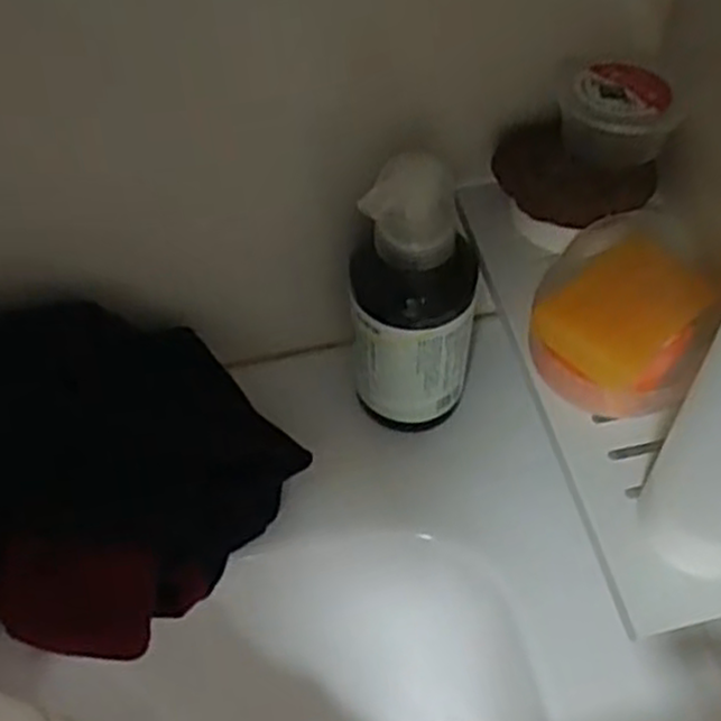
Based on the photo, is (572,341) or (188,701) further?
(188,701)

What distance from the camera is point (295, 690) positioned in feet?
1.706

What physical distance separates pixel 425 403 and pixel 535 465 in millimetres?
81

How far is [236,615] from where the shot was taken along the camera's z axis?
509 millimetres

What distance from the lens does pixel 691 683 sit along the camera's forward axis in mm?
446

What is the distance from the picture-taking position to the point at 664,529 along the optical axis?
35.0 cm

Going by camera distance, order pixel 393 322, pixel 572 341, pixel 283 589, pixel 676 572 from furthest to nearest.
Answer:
pixel 283 589 > pixel 393 322 > pixel 572 341 > pixel 676 572

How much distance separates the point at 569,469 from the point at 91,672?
0.961 feet

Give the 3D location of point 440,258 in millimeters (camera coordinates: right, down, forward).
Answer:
(43, -53, 457)

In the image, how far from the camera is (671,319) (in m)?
0.419

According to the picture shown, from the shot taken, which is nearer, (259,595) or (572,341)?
(572,341)

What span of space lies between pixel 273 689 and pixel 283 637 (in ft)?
0.110

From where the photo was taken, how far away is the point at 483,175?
0.524 metres

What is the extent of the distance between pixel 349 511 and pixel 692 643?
22.1cm

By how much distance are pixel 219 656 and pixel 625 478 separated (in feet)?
0.894

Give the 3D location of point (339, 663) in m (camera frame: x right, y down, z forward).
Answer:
(-0.014, 0.197, 0.527)

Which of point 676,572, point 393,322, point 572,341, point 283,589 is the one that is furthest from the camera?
point 283,589

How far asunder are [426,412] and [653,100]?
21.8 centimetres

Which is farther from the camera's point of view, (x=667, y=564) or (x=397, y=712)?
(x=397, y=712)

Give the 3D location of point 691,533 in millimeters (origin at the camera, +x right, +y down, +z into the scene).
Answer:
(139, 72, 339)

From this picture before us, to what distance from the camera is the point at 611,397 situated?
402 millimetres

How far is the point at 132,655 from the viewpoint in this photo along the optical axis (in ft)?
1.557

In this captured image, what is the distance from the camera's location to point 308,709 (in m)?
0.520
